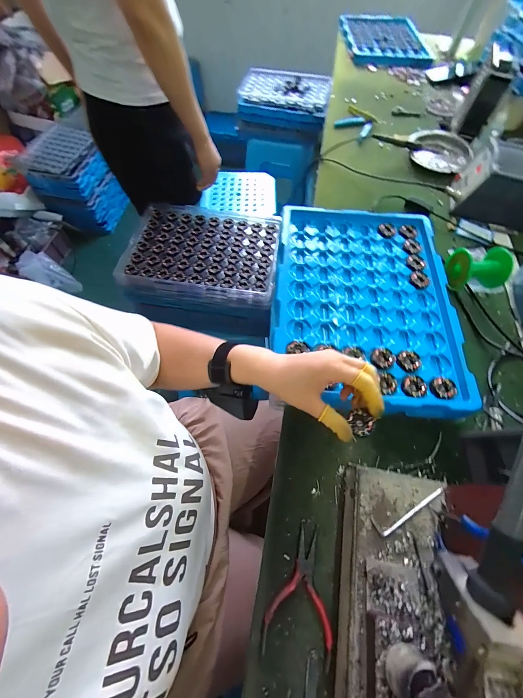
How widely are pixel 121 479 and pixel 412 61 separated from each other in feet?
4.576

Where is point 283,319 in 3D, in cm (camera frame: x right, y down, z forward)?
(3.3, -4.4, 42.2)

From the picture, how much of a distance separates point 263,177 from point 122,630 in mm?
1297

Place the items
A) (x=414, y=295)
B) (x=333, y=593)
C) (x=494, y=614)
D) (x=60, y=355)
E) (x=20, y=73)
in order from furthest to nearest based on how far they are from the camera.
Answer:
(x=20, y=73) > (x=414, y=295) > (x=333, y=593) > (x=60, y=355) > (x=494, y=614)

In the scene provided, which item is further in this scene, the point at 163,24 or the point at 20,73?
the point at 20,73

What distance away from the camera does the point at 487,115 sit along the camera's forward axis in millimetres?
684

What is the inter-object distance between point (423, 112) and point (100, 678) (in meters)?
1.225

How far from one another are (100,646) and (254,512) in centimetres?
41.6

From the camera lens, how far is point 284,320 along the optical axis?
423mm

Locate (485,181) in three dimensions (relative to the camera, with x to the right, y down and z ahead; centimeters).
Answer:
(43.0, -32.1, 54.7)

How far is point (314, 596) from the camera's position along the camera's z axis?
305 millimetres

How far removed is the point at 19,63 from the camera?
1.413m

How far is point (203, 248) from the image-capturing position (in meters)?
0.715

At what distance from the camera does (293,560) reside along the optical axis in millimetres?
327

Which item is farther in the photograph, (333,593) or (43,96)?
(43,96)

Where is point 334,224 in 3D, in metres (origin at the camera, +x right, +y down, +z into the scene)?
(0.137, -0.235, 0.538)

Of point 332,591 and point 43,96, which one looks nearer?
point 332,591

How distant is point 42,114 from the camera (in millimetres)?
1642

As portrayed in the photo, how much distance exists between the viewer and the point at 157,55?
54.9 cm

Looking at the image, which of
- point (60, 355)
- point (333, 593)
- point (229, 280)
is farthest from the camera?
point (229, 280)

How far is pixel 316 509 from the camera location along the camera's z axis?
352mm

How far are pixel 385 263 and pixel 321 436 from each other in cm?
31.7

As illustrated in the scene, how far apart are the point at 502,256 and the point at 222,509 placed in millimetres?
636
